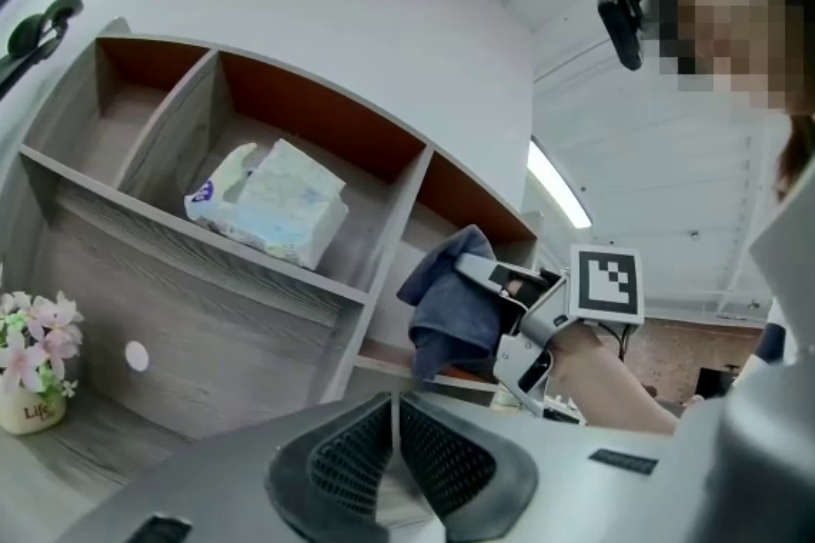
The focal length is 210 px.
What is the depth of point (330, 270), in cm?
32.8
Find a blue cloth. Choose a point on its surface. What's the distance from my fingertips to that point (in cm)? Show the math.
Where the fingertips would meet: at (409, 386), depth ≈ 11.0 cm
Blue cloth: at (454, 326), depth ≈ 21.5 cm
Ahead = object depth - fingertip depth = 21.5 - 11.0 = 10.5 cm
Right of the fingertips ≈ 5.3 cm
Down from the fingertips ≈ -1.3 cm
Distance = √(ahead² + right² + down²) = √(10.5² + 5.3² + (-1.3)²) = 11.8 cm
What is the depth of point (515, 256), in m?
0.376
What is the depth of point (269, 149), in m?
0.278
